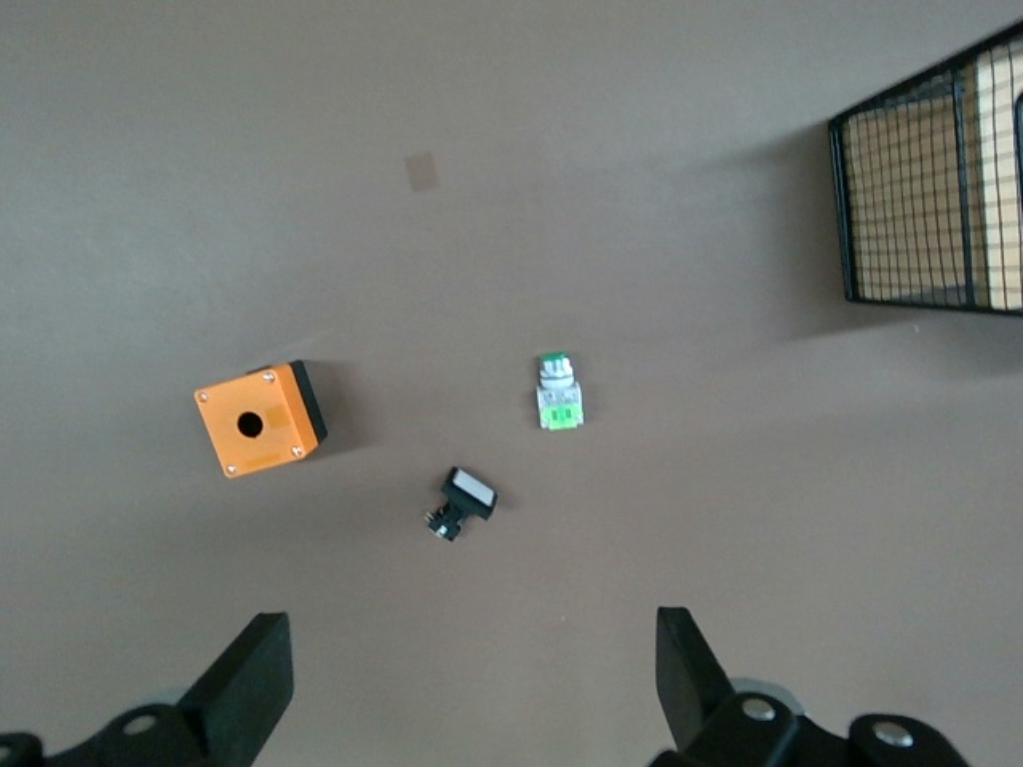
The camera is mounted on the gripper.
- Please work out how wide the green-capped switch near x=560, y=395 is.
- 3.6 centimeters.
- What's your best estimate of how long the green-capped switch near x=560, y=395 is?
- 6.5 centimeters.
